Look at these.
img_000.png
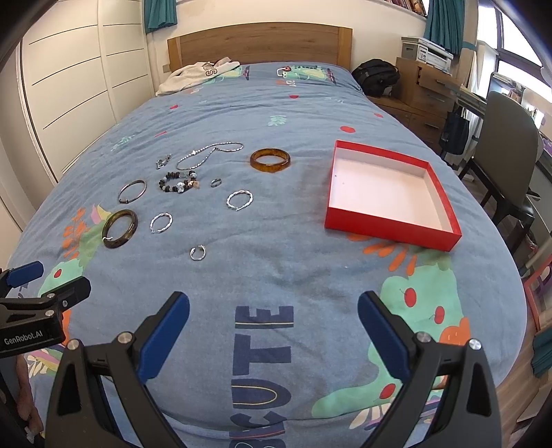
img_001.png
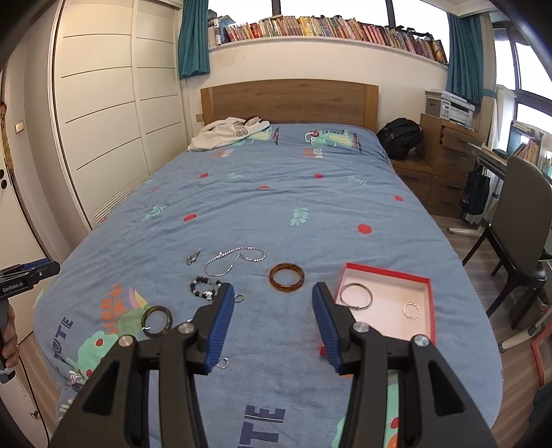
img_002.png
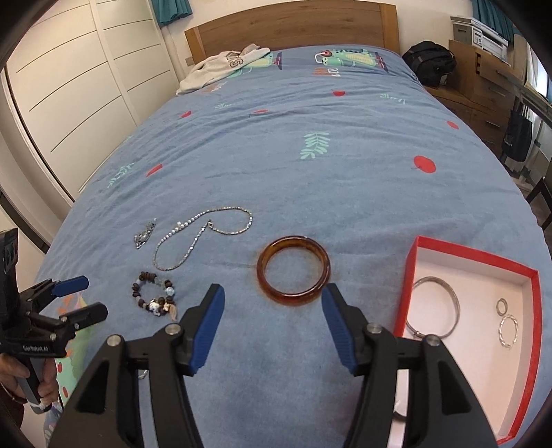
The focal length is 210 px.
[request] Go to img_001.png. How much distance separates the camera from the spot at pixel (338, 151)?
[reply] 1.199 meters
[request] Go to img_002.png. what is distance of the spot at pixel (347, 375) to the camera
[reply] 0.142 meters
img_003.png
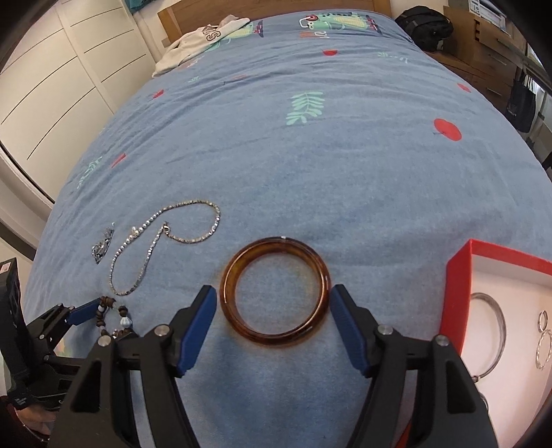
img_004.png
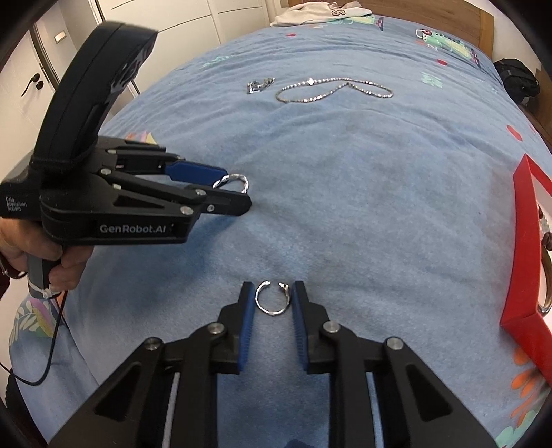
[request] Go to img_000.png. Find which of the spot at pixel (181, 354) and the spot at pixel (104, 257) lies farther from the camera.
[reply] The spot at pixel (104, 257)
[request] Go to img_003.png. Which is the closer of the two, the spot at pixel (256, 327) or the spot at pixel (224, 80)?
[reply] The spot at pixel (256, 327)
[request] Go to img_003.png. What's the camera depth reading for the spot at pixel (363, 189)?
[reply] 0.164 meters
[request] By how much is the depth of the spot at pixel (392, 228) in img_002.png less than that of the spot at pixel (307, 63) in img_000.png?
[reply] 0.908 meters
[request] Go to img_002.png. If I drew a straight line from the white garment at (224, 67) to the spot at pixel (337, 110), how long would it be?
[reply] 0.923 meters
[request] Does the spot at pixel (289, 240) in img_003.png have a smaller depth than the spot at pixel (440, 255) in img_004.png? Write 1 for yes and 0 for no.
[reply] 0
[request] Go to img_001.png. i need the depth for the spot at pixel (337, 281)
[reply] 0.436 meters
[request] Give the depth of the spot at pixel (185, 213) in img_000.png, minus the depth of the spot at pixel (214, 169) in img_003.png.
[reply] 0.091 meters
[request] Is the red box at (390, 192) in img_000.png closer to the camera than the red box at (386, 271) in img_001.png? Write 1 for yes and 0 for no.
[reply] 1
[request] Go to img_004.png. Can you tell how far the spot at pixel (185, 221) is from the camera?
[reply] 0.097 meters
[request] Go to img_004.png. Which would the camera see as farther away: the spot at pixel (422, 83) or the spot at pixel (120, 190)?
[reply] The spot at pixel (422, 83)
